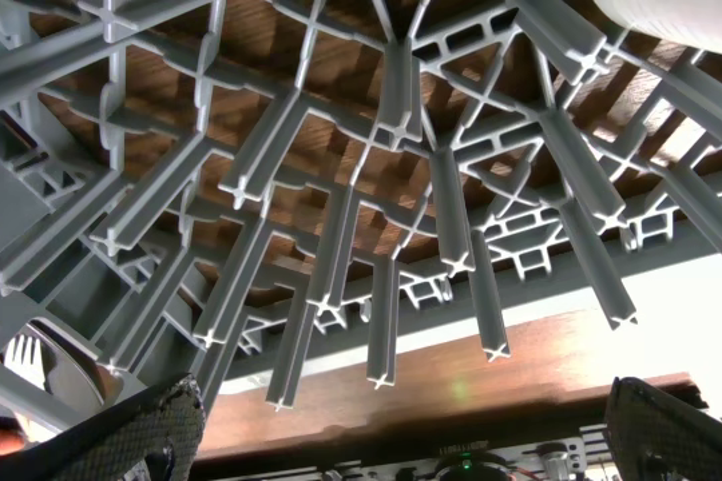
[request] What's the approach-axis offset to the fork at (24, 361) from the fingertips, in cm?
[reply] 9.2cm
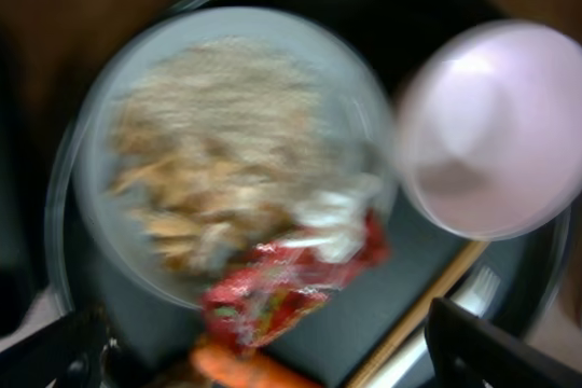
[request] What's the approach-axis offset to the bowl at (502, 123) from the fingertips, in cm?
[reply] 17.0cm
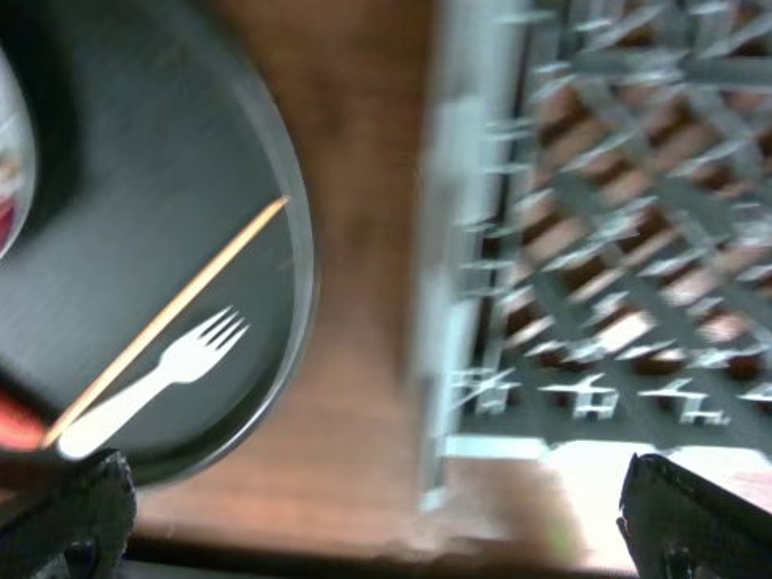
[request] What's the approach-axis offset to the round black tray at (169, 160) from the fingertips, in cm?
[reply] 20.7cm
